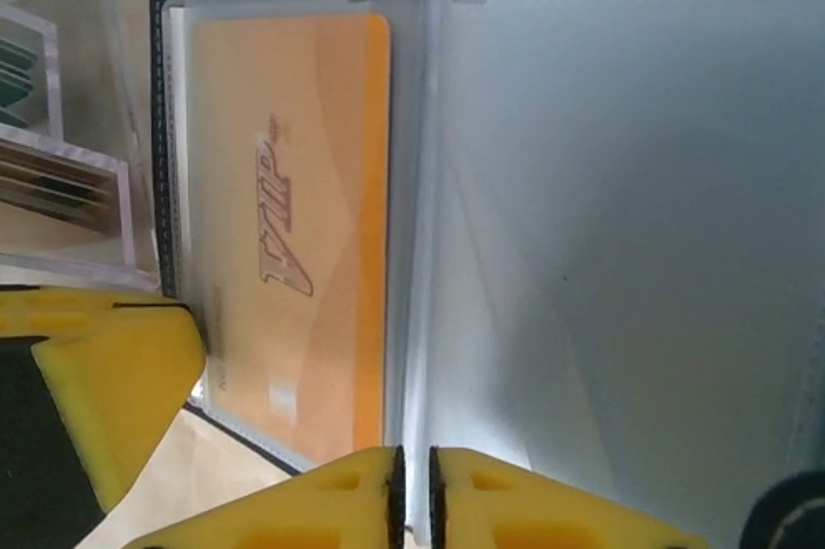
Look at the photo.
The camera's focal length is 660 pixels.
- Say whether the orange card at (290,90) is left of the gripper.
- yep
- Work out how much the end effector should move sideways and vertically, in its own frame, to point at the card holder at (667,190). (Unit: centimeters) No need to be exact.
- It's 3 centimeters to the right and 4 centimeters up.
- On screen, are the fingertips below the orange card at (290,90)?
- Yep.
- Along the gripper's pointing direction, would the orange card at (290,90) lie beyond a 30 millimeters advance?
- yep
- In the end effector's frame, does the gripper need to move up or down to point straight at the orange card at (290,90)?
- You'd move up.
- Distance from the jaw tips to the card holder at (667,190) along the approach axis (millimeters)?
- 9 millimeters from the fingertips.
